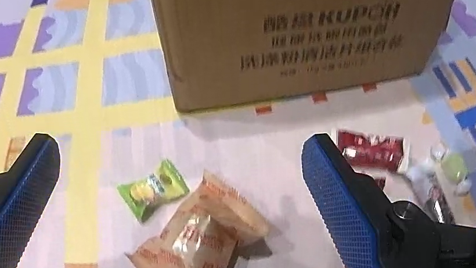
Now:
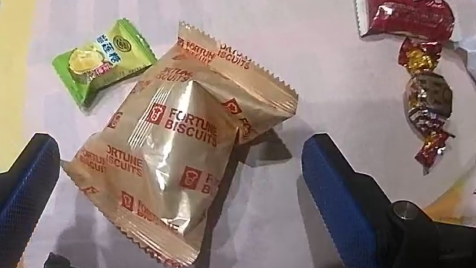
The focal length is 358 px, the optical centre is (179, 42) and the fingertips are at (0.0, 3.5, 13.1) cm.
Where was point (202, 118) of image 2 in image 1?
[216, 236]
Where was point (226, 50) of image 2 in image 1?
[232, 191]
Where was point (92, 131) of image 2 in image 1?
[147, 236]
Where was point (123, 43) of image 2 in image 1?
[166, 179]
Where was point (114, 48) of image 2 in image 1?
[161, 183]
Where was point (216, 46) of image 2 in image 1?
[227, 188]
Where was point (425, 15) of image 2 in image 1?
[378, 156]
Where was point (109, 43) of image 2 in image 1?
[157, 180]
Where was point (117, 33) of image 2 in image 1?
[162, 171]
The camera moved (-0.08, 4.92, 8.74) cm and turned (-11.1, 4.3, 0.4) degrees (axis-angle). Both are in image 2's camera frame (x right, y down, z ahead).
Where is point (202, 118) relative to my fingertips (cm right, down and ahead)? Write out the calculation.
In image 1: (216, 236)
Lens distortion: too large to triangulate
Depth ≈ 11.3 cm
Right of the camera = (x − centre x) × depth / focal length = (202 − 179) × 11.3 / 358 = 0.7 cm
Down from the camera = (y − centre y) × depth / focal length = (118 − 42) × 11.3 / 358 = 2.4 cm
Offset = (right, down, depth) − fingertips = (0.7, 2.4, 11.3) − (0.0, 3.5, 13.1) = (0.7, -1.1, -1.8) cm
Between the fingers? maybe
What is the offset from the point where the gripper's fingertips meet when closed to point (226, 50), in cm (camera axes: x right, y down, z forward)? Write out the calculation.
In image 1: (232, 191)
Lens distortion: too large to triangulate
Depth ≈ 14.3 cm
Right of the camera = (x − centre x) × depth / focal length = (226 − 179) × 14.3 / 358 = 1.9 cm
Down from the camera = (y − centre y) × depth / focal length = (50 − 42) × 14.3 / 358 = 0.3 cm
Offset = (right, down, depth) − fingertips = (1.9, 0.3, 14.3) − (0.0, 3.5, 13.1) = (1.9, -3.2, 1.2) cm
Between the fingers? no
